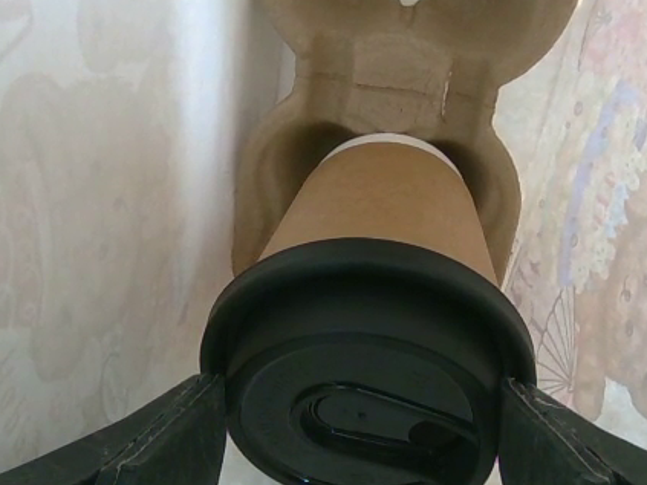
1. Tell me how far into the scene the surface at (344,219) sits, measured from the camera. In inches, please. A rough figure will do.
6 inches
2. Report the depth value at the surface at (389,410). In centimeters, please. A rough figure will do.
13 centimeters
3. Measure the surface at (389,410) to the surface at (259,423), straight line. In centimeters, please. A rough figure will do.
3 centimeters
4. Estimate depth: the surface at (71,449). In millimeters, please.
88 millimeters
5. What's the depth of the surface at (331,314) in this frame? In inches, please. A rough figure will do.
5 inches
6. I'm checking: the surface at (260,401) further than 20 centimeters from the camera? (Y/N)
N
